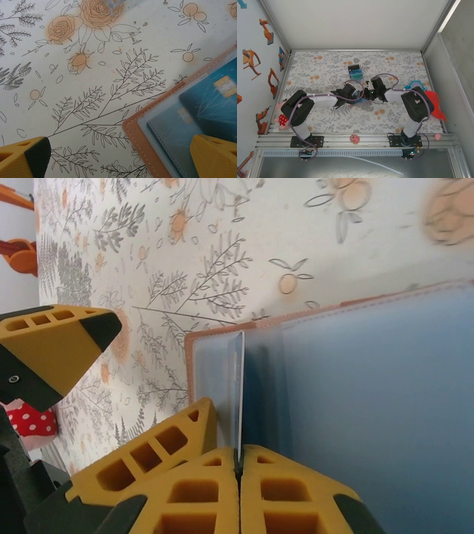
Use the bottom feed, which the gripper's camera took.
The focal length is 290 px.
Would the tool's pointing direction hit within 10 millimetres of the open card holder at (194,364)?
no
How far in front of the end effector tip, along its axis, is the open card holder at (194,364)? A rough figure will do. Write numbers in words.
eighty millimetres
